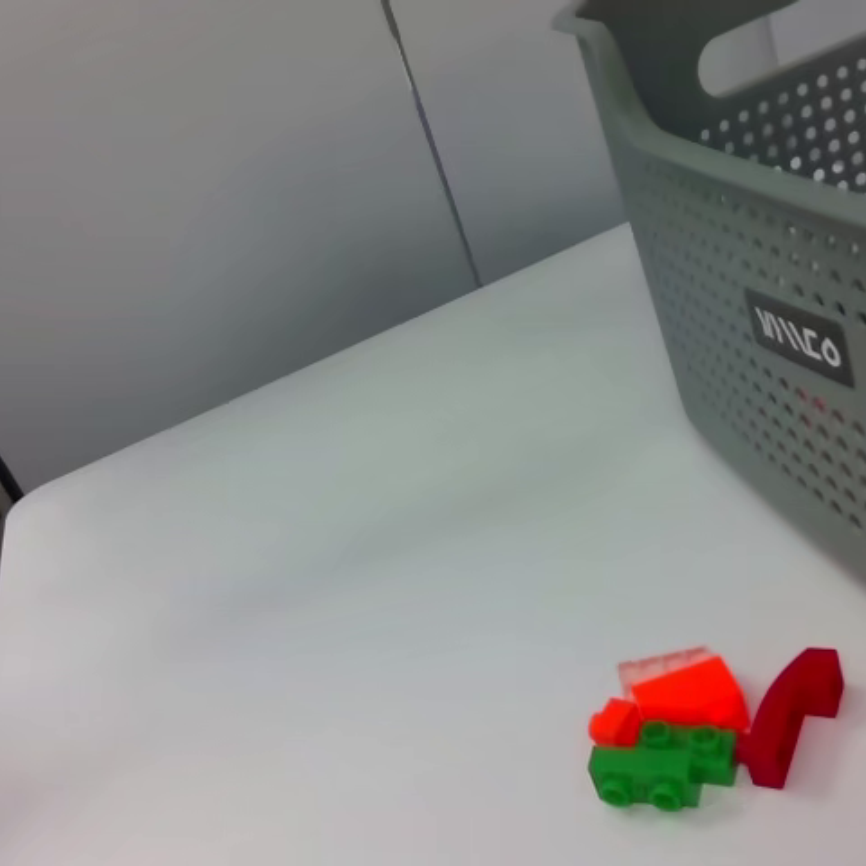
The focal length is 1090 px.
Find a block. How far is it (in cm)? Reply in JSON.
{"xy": [695, 695], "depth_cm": 36.0}
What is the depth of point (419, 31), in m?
0.758
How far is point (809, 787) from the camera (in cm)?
33.4
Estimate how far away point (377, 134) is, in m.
0.783
